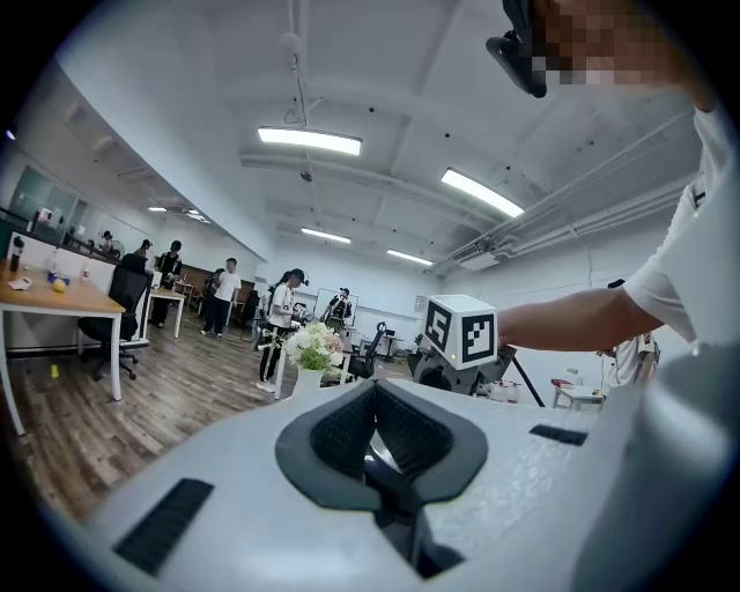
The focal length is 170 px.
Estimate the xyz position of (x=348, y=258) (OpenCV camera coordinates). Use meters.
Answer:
(-0.738, -1.135, 5.458)

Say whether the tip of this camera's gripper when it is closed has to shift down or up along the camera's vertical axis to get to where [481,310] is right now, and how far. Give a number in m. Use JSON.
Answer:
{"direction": "up", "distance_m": 0.034}

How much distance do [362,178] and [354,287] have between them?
3215 millimetres

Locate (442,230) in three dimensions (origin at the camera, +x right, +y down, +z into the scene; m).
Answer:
(1.718, -1.549, 3.956)

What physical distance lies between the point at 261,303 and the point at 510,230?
175.90 inches

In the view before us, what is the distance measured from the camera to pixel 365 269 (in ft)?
18.057

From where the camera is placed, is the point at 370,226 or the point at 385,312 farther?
the point at 385,312

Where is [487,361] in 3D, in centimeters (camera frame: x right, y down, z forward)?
(14.1, 8.2, 18.3)

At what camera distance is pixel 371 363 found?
2393 millimetres

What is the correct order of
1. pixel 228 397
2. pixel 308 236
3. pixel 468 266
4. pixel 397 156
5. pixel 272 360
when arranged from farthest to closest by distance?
pixel 308 236 > pixel 468 266 > pixel 397 156 > pixel 272 360 > pixel 228 397

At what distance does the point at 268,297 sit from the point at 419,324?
469.0 cm

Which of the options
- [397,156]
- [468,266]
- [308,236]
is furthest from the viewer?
[308,236]

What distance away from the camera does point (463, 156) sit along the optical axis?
209.0 cm

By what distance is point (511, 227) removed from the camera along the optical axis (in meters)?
2.781

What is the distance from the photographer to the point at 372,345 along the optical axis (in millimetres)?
2469

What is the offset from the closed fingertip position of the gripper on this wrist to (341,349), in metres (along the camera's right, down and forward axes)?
(-0.100, 0.118, 0.406)

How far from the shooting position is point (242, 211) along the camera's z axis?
123.48 inches

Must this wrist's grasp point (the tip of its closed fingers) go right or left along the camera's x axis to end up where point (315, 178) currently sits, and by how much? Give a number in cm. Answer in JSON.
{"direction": "left", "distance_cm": 108.3}

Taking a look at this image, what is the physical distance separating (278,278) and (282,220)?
1.778 m

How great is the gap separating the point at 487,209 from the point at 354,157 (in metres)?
2.674

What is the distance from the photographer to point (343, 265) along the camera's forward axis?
5.416 m

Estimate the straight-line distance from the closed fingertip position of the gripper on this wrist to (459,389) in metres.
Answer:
0.154

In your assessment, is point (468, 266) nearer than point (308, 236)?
Yes

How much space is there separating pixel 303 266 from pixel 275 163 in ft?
10.105

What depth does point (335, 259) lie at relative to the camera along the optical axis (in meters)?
5.395

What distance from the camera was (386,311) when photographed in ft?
17.952

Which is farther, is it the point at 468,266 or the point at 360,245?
the point at 360,245
